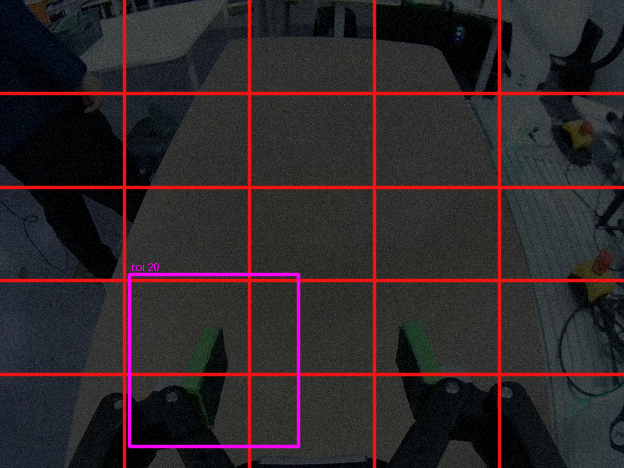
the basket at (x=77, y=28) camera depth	94 cm
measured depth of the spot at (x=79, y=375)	119 cm
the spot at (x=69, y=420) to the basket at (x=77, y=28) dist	154 cm
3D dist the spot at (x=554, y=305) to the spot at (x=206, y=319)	62 cm
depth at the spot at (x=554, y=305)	57 cm
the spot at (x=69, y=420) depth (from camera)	108 cm
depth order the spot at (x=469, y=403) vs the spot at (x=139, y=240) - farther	the spot at (x=139, y=240)
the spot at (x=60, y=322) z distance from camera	133 cm
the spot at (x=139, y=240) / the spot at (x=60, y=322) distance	129 cm
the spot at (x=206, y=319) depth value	42 cm
